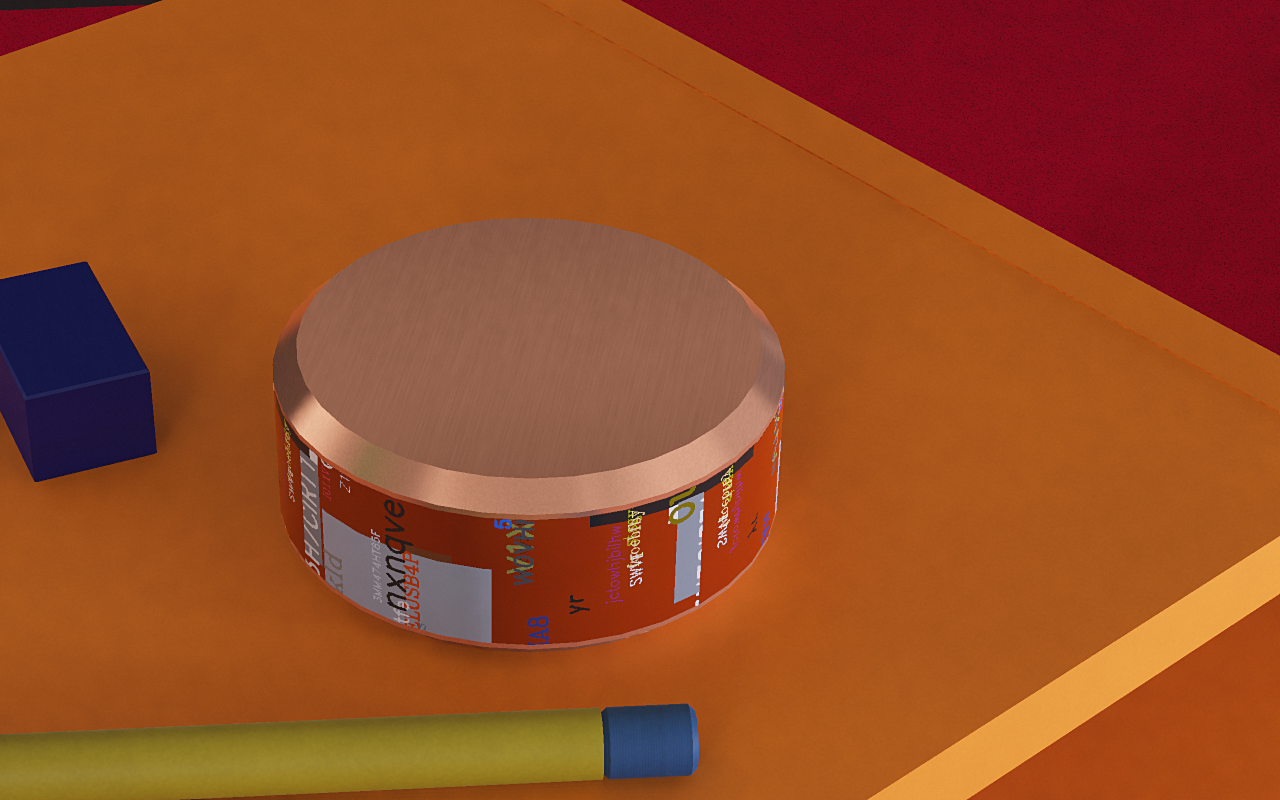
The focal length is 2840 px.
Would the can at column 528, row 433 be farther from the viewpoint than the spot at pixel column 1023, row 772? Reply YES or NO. NO
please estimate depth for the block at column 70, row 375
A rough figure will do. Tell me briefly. 0.49 metres or so.
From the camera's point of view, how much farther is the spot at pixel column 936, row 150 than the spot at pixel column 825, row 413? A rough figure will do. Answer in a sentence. The gap is 2.24 metres.
